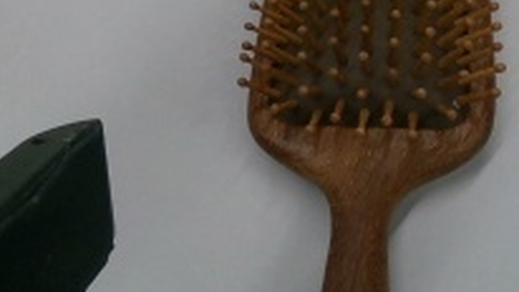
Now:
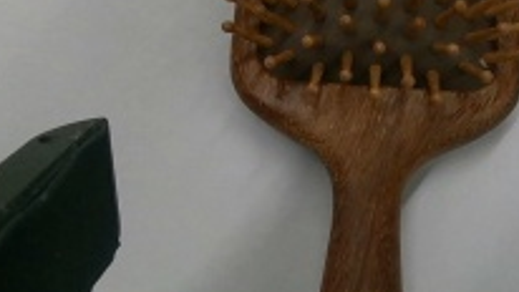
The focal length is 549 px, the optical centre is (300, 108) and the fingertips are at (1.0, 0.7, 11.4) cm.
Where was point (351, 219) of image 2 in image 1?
[345, 238]
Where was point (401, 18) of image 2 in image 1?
[384, 70]
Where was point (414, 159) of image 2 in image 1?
[399, 187]
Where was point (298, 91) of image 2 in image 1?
[301, 134]
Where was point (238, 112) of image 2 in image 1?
[255, 154]
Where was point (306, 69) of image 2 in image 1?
[307, 114]
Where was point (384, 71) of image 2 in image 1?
[371, 114]
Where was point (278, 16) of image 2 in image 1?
[284, 72]
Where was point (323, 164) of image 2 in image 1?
[323, 193]
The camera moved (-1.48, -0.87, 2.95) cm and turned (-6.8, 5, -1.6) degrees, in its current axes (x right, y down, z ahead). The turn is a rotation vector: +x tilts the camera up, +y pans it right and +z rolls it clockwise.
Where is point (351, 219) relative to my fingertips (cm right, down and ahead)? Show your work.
In image 1: (345, 238)
Lens distortion: small
Corrected for the turn = (345, 238) rotated by (6.8, -5, 1.6) degrees = (294, 171)
Disparity in x = 294 − 351 = -57 px
Pixels from centre = 294 − 300 = -6 px
Depth = (focal length × move right − pixels from centre × move ahead) / disparity = (549 × (-1.48) − (-6) × 2.95) / (-57) = (-812.52 − (-17.7)) / (-57) = -794.82 / (-57) = 13.9 cm
Right of the camera = (x − centre x) × depth / focal length = (351 − 300) × 13.9 / 549 = 1.3 cm
Down from the camera = (y − centre y) × depth / focal length = (219 − 108) × 13.9 / 549 = 2.8 cm
Offset = (right, down, depth) − fingertips = (1.3, 2.8, 13.9) − (1.0, 0.7, 11.4) = (0.3, 2.1, 2.5) cm
Would closing now pinch that exact spot? no
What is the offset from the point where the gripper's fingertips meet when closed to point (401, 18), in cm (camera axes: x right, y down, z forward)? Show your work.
In image 1: (384, 70)
Lens distortion: small
Corrected for the turn = (384, 70) rotated by (6.8, -5, 1.6) degrees = (338, 6)
Disparity in x = 338 − 401 = -63 px
Pixels from centre = 338 − 300 = 38 px
Depth = (focal length × move right − pixels from centre × move ahead) / disparity = (549 × (-1.48) − 38 × 2.95) / (-63) = (-812.52 − 112.1) / (-63) = -924.62 / (-63) = 14.7 cm
Right of the camera = (x − centre x) × depth / focal length = (401 − 300) × 14.7 / 549 = 2.7 cm
Down from the camera = (y − centre y) × depth / focal length = (18 − 108) × 14.7 / 549 = -2.4 cm
Offset = (right, down, depth) − fingertips = (2.7, -2.4, 14.7) − (1.0, 0.7, 11.4) = (1.7, -3.1, 3.3) cm
Would closing now pinch that exact spot? no
